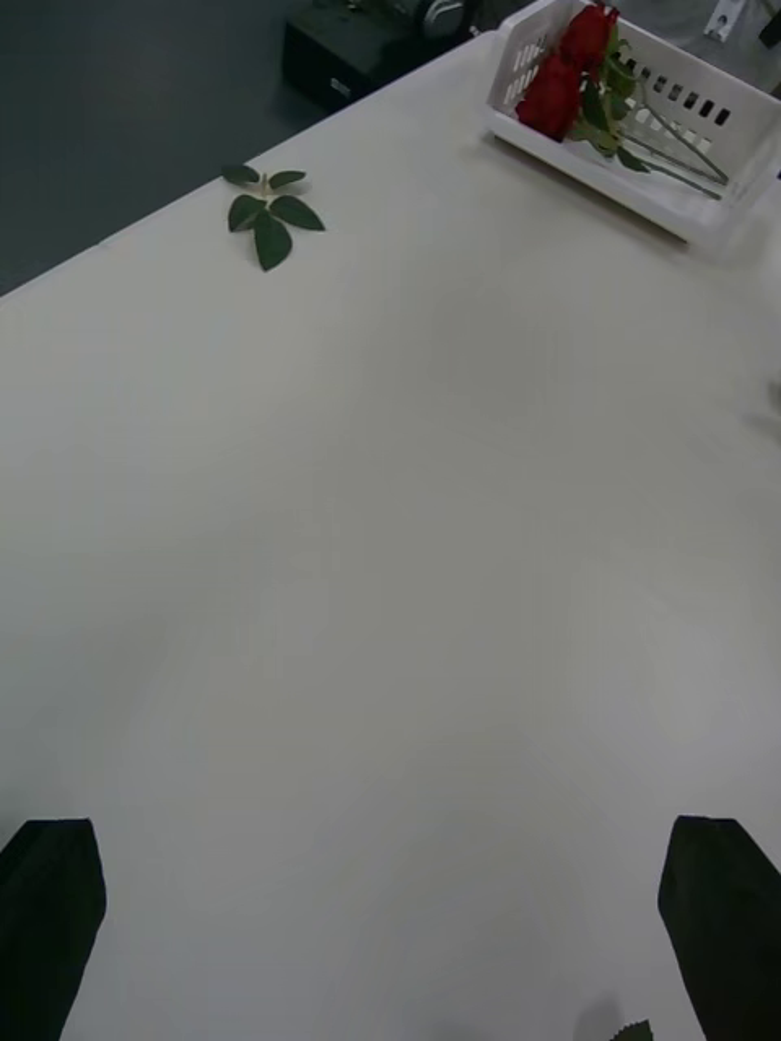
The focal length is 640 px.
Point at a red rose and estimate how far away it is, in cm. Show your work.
Location: (586, 38)
Edge pixels: (566, 29), (608, 42)
Span in the image = sqrt((608 - 566)**2 + (42 - 29)**2) = 44 px
True span ~ 6.0 cm
Depth = focal length * true span / span in the image = 640 * 6.0 / 44 = 87.3 cm
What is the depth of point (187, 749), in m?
0.36
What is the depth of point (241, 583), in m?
0.42
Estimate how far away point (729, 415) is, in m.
0.65
